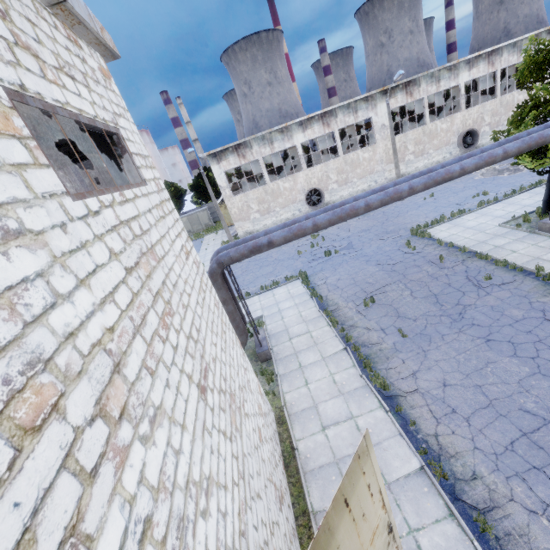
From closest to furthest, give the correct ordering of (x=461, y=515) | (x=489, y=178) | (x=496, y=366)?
(x=461, y=515)
(x=496, y=366)
(x=489, y=178)

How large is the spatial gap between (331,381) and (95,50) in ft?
37.0

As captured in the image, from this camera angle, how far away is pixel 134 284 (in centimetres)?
339

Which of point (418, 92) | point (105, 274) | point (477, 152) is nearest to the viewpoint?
point (105, 274)

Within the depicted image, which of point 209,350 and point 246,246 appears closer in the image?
point 209,350

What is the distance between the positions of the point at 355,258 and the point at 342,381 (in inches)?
416

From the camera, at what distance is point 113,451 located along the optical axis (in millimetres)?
2082

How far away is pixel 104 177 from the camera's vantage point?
6234mm

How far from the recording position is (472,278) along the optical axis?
1292cm

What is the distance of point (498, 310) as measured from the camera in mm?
10734

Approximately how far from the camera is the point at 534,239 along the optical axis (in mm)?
14109

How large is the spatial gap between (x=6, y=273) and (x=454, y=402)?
1029 cm

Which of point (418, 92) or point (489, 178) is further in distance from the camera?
point (418, 92)

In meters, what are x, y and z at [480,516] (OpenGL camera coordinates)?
(4.43, -5.18, -5.91)

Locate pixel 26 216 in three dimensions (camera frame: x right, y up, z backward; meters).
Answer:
(-1.91, 0.45, -2.12)

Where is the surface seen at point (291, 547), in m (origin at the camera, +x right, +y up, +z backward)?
(0.35, -5.72, -5.76)

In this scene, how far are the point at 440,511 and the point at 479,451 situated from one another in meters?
1.83

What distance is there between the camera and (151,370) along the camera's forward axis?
3.04 m

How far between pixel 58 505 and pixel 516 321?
13.1 metres

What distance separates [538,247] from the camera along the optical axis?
13438 millimetres

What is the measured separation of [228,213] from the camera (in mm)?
41188

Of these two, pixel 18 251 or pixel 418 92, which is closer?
pixel 18 251

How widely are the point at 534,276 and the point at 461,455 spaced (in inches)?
361
